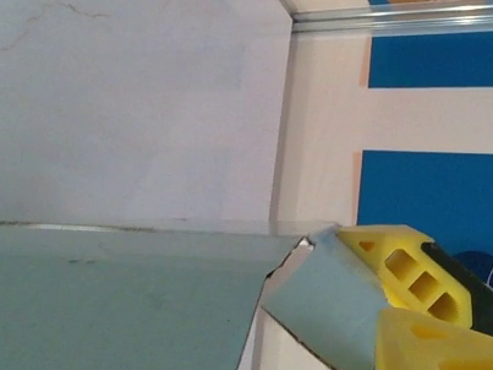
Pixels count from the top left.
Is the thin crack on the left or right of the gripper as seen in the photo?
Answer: Left
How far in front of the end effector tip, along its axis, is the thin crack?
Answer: About 25.9 centimetres
